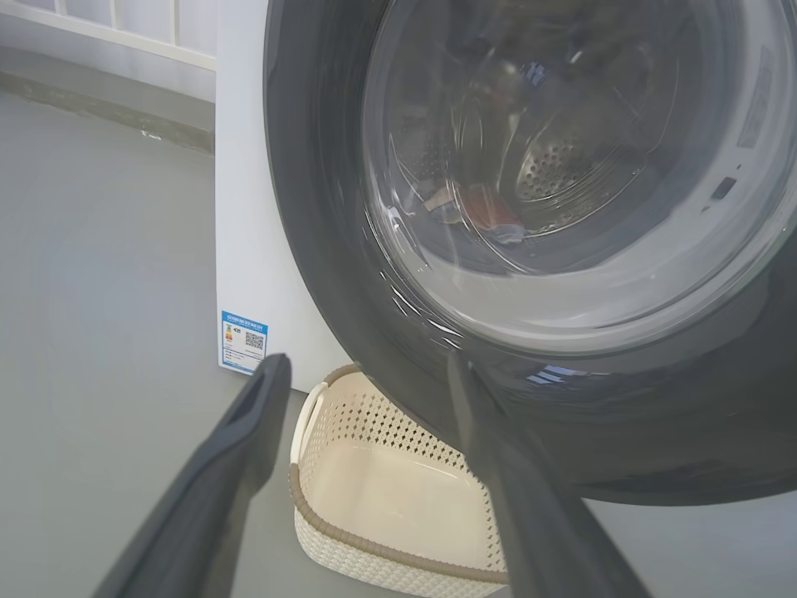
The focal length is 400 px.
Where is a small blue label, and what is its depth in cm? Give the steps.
Position in the image: (242, 333)
Edges: (221, 340), (266, 345)
Span in pixels = √((266 - 221)² + (345 - 340)²) = 45 px
Actual span ≈ 6.6 cm
Distance = focal length × actual span / span in pixels = 400 × 6.6 / 45 = 58.7 cm
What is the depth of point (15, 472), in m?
0.424
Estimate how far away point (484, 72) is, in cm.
35.4
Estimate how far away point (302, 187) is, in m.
0.384
